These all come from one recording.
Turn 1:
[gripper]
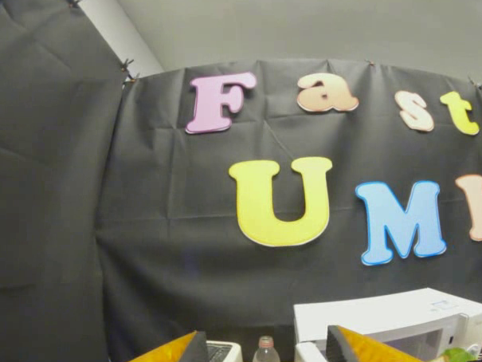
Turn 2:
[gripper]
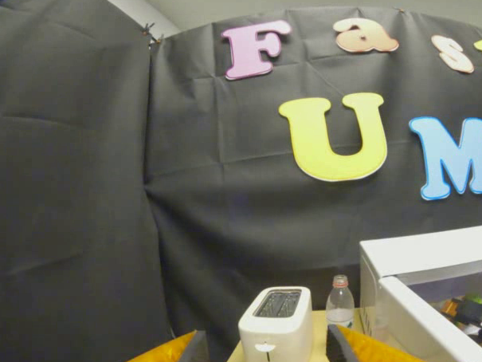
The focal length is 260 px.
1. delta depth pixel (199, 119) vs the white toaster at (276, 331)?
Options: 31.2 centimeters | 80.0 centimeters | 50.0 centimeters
50.0 centimeters
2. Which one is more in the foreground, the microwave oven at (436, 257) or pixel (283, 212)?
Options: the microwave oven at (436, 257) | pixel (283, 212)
the microwave oven at (436, 257)
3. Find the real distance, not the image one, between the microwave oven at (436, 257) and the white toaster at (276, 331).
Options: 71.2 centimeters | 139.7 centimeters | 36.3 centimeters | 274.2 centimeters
36.3 centimeters
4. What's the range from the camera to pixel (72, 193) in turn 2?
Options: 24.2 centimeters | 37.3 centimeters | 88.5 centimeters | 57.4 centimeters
57.4 centimeters
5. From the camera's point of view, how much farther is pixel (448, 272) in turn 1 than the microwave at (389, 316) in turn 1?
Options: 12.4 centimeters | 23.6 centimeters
23.6 centimeters
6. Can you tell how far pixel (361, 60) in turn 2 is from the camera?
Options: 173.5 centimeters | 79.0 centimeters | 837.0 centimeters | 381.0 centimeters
79.0 centimeters
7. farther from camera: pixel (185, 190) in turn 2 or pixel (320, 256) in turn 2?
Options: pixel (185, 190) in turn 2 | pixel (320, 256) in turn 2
pixel (185, 190) in turn 2
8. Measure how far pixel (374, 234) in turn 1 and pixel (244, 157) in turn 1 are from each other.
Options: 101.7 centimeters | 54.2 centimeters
54.2 centimeters
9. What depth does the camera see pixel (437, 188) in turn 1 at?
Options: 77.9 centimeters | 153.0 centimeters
77.9 centimeters
